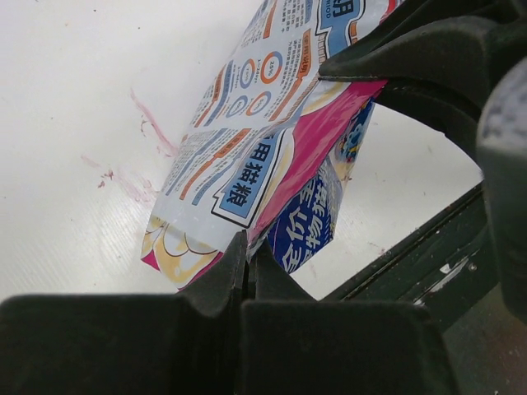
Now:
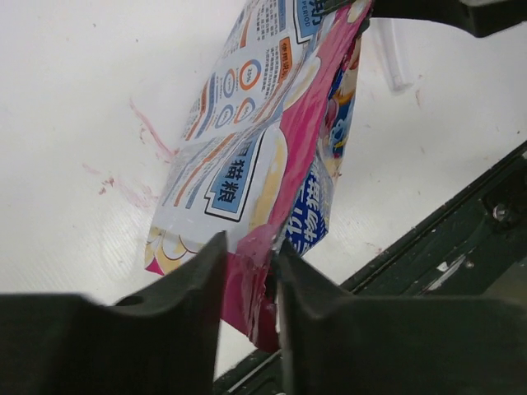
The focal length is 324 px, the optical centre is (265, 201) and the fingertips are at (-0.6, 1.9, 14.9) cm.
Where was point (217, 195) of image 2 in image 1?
[227, 196]
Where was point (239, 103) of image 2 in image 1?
[255, 95]
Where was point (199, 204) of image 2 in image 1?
[207, 202]
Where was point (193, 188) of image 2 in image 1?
[203, 184]
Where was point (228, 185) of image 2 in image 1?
[240, 187]
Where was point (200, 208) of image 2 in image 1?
[207, 207]
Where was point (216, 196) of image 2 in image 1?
[226, 197]
